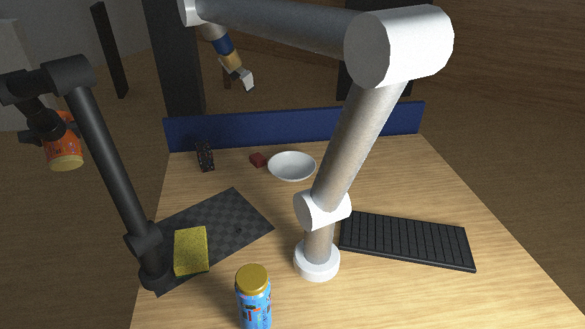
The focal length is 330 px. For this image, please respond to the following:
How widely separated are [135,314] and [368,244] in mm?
524

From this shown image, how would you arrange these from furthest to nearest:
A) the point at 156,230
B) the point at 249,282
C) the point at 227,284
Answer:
the point at 227,284, the point at 156,230, the point at 249,282

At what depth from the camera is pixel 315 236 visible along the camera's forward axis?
674mm

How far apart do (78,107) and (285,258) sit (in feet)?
1.70

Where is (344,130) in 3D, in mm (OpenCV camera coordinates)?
(72, -47, 460)

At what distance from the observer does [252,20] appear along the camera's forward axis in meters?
0.52

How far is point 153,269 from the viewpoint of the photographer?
682mm

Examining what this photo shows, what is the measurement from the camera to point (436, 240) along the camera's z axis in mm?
812

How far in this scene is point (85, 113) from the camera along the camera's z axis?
19.99 inches

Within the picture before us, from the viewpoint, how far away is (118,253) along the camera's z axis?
5.551 ft

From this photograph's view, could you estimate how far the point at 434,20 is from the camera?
0.35 m

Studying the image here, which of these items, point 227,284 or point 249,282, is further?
point 227,284

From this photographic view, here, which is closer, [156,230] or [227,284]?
[156,230]

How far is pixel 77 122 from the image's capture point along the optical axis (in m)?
0.52

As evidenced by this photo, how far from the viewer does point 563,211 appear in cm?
200.1

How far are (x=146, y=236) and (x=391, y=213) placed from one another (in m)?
0.61

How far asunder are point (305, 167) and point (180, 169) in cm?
39.3

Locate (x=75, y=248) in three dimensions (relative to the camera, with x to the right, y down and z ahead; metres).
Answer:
(-1.128, 0.438, 1.711)

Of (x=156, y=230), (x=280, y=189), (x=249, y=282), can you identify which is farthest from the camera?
(x=280, y=189)

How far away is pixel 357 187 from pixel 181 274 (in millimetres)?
532

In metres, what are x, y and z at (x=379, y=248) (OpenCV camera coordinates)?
(0.202, 0.195, 0.789)

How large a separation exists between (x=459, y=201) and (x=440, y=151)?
65.48 inches
